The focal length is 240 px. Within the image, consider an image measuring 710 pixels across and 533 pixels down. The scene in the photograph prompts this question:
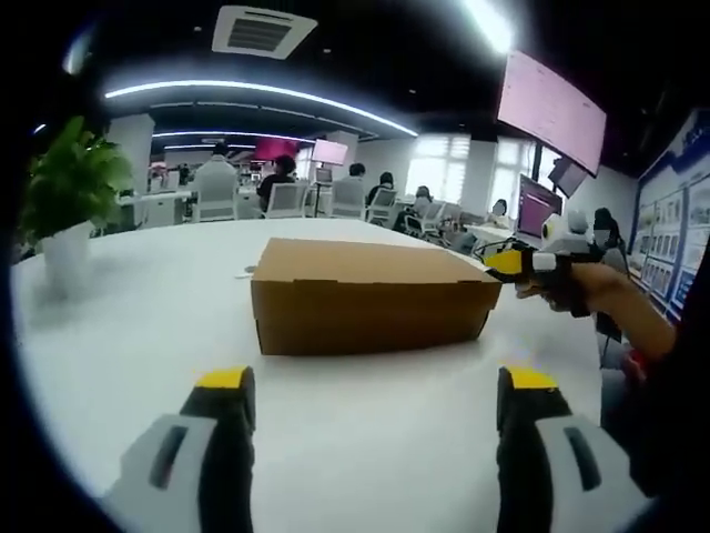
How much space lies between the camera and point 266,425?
140mm

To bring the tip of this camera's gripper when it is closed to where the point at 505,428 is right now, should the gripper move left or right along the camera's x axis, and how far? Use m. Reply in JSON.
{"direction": "right", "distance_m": 0.054}

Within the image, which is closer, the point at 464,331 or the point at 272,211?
the point at 464,331

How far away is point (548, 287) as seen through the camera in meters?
0.26

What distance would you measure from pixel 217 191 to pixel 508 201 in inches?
189.45

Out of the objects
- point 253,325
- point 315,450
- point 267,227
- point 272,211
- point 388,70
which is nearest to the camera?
point 315,450

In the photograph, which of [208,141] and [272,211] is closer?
[272,211]

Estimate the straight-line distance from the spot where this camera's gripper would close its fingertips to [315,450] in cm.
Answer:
9.2

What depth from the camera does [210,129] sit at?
3.64 m

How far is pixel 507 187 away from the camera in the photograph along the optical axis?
3953 mm

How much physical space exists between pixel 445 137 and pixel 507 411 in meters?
5.70

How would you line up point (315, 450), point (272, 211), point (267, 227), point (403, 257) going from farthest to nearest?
point (272, 211), point (267, 227), point (403, 257), point (315, 450)

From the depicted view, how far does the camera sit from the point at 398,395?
0.20 metres

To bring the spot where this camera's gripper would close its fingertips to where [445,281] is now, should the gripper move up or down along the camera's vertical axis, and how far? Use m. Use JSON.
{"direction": "up", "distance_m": 0.037}

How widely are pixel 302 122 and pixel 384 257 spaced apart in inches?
234.22

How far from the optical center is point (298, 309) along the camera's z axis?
0.21 meters

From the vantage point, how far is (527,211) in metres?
0.71

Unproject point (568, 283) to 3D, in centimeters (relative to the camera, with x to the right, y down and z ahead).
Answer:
(27.5, 2.1, 24.0)

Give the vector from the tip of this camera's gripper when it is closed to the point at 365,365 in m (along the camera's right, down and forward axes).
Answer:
(-0.004, 0.052, 0.109)

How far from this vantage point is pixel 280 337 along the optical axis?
21.4 centimetres

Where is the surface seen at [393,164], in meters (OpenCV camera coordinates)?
(0.544, -2.625, 5.495)

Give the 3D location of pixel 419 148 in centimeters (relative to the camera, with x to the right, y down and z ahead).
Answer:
(115.6, -289.5, 501.2)

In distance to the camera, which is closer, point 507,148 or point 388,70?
point 388,70

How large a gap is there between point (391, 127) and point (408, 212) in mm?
2752

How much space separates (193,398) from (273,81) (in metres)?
4.27

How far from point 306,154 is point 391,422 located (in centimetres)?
628.7

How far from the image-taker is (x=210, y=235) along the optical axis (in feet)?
1.93
